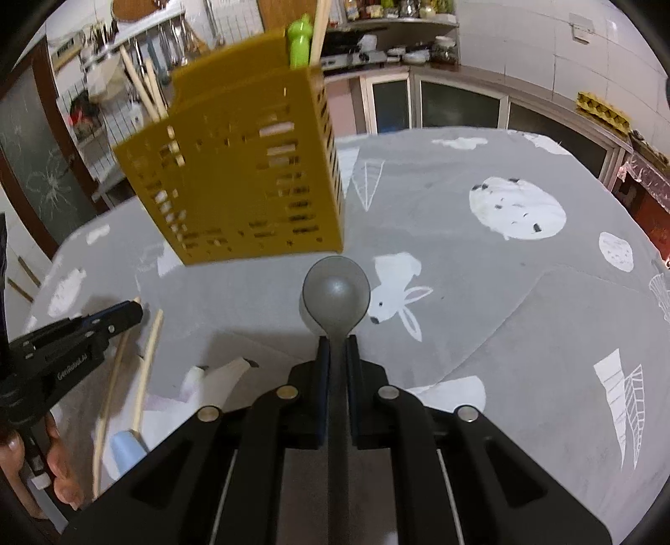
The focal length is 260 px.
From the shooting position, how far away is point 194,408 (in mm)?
127

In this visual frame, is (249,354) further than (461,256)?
No

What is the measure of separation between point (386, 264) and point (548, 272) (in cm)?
12.8

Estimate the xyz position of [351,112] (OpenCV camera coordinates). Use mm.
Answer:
(77, -790, 1073)

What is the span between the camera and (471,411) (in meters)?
0.061

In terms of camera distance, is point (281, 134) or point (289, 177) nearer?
point (281, 134)

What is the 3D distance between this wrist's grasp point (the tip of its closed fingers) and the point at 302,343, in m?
0.028

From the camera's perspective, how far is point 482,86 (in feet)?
2.400

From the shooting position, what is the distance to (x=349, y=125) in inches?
43.98

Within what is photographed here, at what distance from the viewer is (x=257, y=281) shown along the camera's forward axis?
7.27 inches

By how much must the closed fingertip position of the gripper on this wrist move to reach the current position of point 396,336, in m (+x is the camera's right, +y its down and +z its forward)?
(0.033, -0.002, 0.012)

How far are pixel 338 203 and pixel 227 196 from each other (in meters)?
0.075

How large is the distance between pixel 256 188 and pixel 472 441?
0.547 ft

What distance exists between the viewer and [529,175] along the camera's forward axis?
221mm

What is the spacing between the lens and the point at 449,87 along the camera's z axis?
0.888 metres

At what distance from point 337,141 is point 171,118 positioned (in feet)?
0.776

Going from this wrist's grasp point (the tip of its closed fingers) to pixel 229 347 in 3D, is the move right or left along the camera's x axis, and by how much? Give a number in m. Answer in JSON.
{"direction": "left", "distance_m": 0.070}

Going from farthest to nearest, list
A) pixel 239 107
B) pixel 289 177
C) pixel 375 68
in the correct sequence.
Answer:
pixel 375 68, pixel 289 177, pixel 239 107

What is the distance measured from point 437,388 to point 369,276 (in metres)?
0.084

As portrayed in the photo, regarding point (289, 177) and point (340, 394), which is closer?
point (340, 394)

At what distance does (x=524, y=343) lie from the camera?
12.0cm

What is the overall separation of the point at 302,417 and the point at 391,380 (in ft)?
0.238

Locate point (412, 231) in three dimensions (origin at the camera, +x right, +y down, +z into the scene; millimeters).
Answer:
(58, -33, 190)

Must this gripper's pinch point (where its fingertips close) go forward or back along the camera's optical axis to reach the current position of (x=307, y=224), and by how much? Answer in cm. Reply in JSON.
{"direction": "forward", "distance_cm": 4.5}

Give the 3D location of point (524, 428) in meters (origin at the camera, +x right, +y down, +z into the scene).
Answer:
(0.099, 0.081, 0.091)

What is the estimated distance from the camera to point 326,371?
88mm

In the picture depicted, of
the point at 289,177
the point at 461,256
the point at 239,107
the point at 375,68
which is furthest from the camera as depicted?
the point at 375,68
